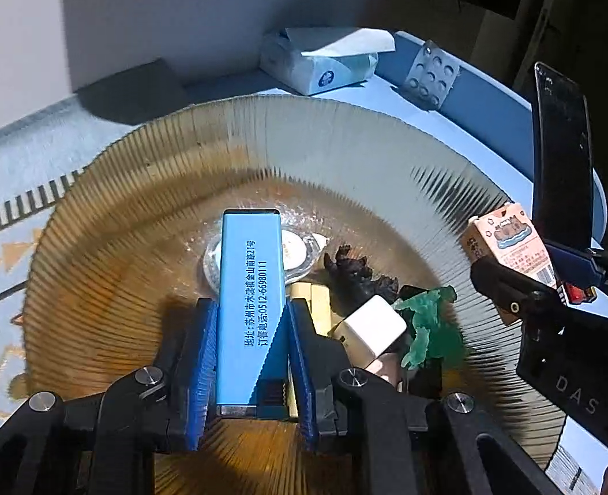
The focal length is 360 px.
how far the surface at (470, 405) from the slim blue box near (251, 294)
0.080 metres

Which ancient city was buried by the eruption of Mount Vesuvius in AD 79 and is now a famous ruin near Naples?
Pompeii

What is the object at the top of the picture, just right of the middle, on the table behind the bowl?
A pack of tissues

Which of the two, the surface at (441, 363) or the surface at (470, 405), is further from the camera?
the surface at (441, 363)

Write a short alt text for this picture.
A robot gripper holds a slim blue box above a glass bowl of small objects.

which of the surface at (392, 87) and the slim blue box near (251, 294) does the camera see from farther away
the surface at (392, 87)

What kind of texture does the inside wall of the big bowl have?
It has fine ribs running from the rim down toward the middle.

